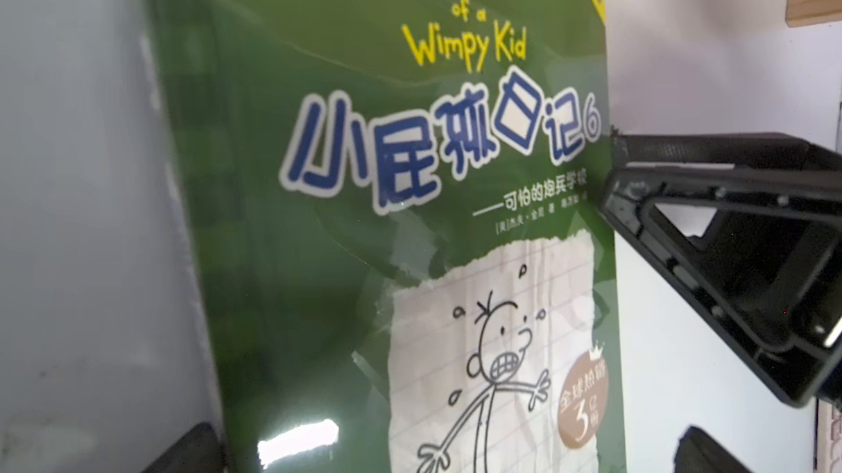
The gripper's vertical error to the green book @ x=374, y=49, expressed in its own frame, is 6.3 cm up.
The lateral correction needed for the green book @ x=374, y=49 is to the left.
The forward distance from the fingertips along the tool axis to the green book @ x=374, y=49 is 5.1 cm.
